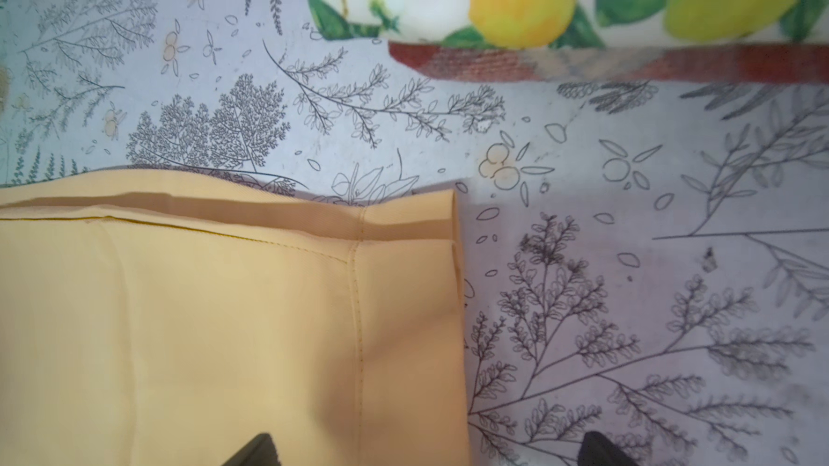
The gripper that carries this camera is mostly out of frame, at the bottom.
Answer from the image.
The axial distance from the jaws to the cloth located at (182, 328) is 2.1 inches.
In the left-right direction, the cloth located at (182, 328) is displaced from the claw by 4.2 inches left.
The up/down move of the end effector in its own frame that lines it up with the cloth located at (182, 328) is 0.2 inches up.
